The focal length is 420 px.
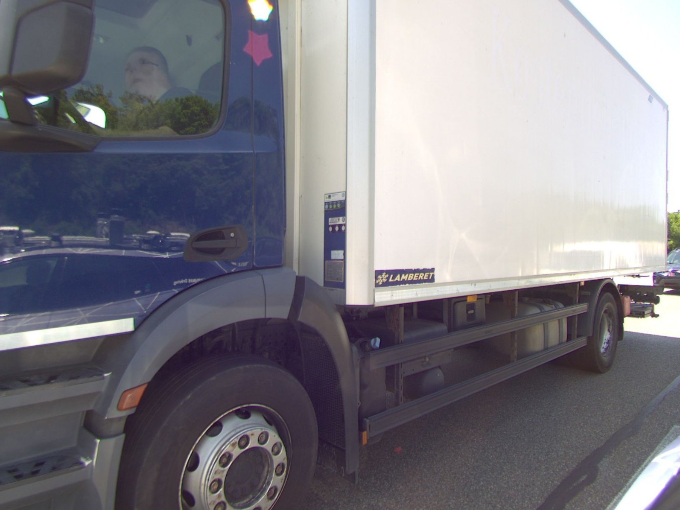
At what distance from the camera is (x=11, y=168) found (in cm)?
141

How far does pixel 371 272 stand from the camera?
2412 mm

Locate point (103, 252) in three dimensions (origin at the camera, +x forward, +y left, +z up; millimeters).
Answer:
(1597, 906, 9)

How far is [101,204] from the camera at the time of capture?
158 centimetres

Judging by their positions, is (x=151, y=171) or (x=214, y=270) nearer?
(x=151, y=171)

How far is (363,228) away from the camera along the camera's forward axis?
2436 millimetres

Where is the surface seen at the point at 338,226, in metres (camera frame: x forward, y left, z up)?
(2.67, 0.01, 0.17)

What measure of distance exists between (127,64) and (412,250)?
6.10ft

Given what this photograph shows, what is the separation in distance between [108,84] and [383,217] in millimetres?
1553

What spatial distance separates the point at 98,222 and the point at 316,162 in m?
1.53

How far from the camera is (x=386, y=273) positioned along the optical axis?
245 centimetres

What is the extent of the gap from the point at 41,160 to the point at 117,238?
357 millimetres

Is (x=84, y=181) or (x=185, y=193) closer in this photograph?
(x=84, y=181)

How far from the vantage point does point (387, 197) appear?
2.53 meters

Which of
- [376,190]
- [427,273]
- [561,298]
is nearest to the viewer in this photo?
[376,190]

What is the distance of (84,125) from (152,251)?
0.53m

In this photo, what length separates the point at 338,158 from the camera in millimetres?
2646

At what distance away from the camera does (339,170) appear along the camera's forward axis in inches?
106

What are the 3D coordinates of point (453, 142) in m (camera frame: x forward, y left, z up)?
(2.95, -0.79, 0.75)

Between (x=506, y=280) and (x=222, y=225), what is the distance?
241cm

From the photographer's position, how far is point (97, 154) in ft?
5.14

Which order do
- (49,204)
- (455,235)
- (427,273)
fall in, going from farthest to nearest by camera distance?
1. (455,235)
2. (427,273)
3. (49,204)

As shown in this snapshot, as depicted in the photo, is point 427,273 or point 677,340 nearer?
point 427,273
